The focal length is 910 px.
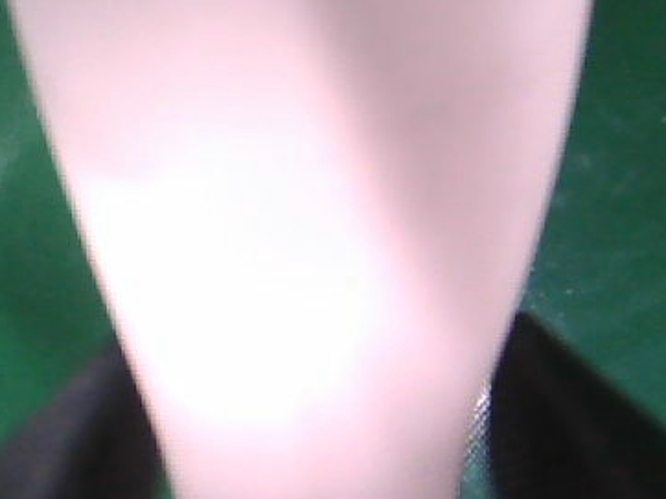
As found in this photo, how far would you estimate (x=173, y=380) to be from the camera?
9.4 centimetres

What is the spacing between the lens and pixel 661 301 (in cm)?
14.8

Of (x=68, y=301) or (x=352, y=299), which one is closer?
(x=352, y=299)

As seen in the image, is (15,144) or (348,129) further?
(15,144)

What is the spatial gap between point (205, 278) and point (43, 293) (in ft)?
0.248

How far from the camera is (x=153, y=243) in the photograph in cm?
8.6

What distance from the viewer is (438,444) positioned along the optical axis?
0.097 meters

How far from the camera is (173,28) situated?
7.8 centimetres

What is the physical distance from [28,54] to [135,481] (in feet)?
0.187

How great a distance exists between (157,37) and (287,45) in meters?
0.012

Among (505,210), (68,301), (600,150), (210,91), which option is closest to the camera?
(210,91)

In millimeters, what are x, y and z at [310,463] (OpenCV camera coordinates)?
(-2, 21, 94)

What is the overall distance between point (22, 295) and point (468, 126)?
0.093 metres

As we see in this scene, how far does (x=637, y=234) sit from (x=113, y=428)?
0.082 meters

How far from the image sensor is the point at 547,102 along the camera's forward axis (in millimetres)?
114

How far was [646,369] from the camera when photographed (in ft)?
0.511

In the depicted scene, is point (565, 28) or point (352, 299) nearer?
point (352, 299)

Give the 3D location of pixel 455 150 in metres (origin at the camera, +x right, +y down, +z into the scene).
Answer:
(0.012, -0.010, 0.089)

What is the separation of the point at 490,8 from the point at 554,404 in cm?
4.3

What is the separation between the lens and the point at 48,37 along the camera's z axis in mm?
92

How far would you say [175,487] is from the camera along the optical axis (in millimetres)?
105

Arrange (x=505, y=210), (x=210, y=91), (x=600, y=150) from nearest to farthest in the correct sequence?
(x=210, y=91) → (x=505, y=210) → (x=600, y=150)

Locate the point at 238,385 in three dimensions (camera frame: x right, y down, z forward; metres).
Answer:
(-0.009, 0.013, 0.091)
